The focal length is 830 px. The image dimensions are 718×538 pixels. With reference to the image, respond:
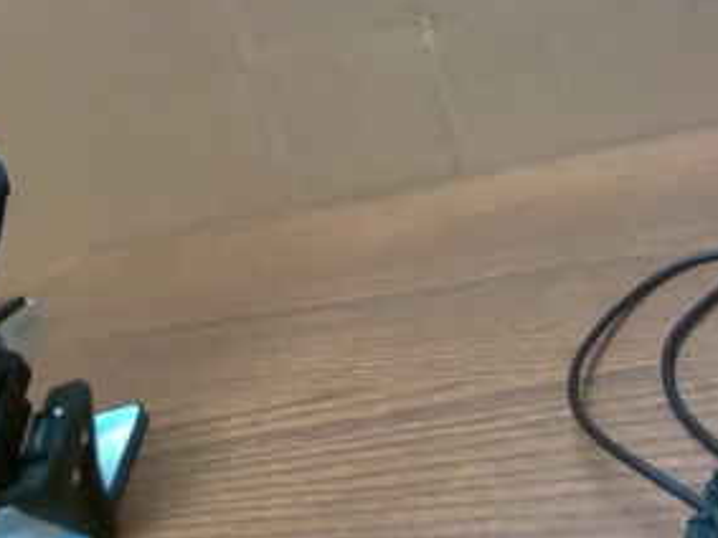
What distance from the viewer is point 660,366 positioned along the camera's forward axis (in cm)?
38.9

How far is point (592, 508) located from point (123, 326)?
1.295 feet

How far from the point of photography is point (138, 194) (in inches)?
29.33

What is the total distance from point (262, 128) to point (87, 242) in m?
0.24

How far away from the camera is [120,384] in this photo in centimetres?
53.8

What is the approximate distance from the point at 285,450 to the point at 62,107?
0.44 metres

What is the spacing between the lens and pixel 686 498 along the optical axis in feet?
1.05

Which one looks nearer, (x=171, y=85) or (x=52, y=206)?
(x=171, y=85)

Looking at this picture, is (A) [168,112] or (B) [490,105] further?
(A) [168,112]

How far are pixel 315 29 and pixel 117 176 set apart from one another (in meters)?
0.24

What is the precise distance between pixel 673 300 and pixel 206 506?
0.838 feet

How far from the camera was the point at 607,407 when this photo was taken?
37.8 centimetres

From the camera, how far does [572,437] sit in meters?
0.37

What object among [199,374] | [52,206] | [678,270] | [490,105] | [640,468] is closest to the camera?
[640,468]

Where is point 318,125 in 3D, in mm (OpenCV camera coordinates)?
(-34, -116, 663)

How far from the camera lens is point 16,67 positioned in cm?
70.9

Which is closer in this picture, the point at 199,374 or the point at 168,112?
the point at 199,374

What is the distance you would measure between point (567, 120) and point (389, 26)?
146mm

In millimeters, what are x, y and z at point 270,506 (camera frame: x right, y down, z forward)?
(-43, 112, 391)

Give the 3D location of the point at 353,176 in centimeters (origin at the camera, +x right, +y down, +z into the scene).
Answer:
(-0.6, -7.6, 67.8)

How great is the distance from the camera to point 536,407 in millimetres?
392

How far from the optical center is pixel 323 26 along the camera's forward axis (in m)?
0.62

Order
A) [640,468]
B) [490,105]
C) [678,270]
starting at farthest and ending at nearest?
[490,105], [678,270], [640,468]
